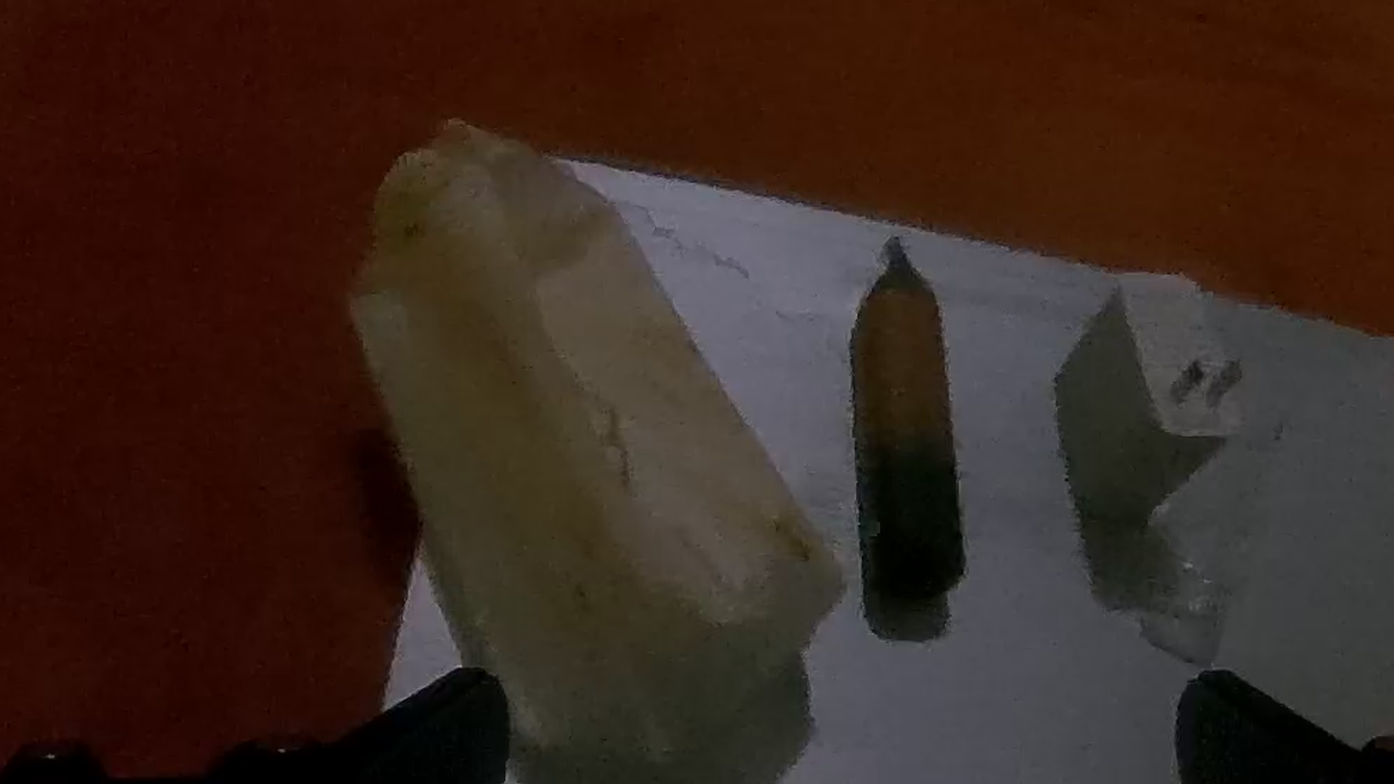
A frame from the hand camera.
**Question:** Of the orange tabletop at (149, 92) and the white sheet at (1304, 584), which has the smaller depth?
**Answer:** The white sheet, it seems.

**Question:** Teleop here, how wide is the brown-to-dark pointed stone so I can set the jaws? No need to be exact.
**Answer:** I'd put it at 3 centimetres.

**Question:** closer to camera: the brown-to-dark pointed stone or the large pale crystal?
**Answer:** That would be the large pale crystal.

